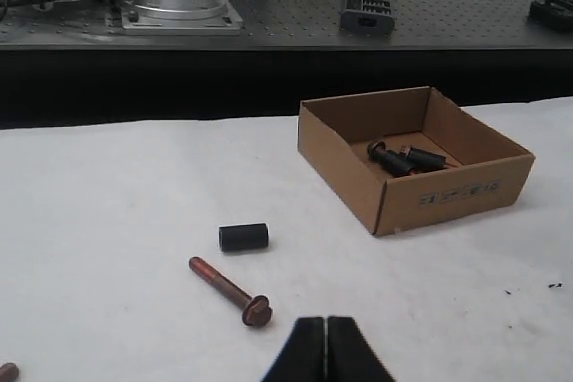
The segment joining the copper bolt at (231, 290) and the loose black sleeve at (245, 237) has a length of fifty-one millimetres.
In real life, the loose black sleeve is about thirty-four millimetres long.
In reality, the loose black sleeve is eighteen millimetres wide.
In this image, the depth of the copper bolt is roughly three hundred three millimetres.
